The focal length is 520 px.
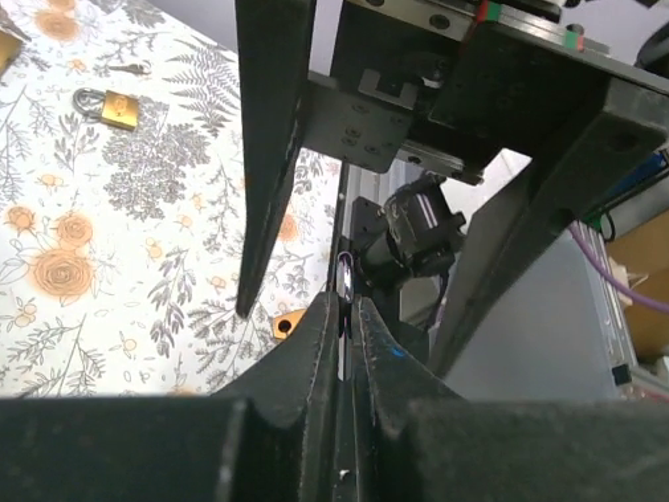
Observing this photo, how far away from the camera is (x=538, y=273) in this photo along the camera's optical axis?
0.809 metres

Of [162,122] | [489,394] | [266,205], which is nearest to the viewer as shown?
[266,205]

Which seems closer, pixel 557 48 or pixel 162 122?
pixel 557 48

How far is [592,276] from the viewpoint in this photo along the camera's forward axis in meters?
0.906

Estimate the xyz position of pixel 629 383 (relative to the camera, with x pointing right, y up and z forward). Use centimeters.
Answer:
(44.8, -20.1, 77.0)

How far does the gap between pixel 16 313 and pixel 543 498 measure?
1.408ft

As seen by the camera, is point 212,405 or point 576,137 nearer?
point 212,405

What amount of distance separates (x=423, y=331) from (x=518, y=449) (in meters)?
0.577

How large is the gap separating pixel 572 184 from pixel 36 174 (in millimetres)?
434

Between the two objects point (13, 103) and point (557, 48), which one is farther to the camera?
point (13, 103)

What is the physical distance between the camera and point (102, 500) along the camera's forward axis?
3.1 cm

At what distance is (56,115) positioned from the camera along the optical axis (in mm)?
477

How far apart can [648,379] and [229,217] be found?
696mm

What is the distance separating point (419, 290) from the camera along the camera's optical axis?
23.75 inches

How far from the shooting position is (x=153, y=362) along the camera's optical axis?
0.418 meters

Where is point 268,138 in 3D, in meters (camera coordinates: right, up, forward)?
(-0.021, 0.037, 0.169)

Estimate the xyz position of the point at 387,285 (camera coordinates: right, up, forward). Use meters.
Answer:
(0.059, -0.038, 0.576)

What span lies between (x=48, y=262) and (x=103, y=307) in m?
0.055

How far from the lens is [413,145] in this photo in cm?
21.5

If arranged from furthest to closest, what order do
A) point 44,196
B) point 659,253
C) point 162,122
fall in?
point 659,253 > point 162,122 > point 44,196

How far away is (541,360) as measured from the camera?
0.704 meters

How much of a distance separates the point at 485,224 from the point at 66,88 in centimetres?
45.7

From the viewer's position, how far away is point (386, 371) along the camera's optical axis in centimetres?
9.0
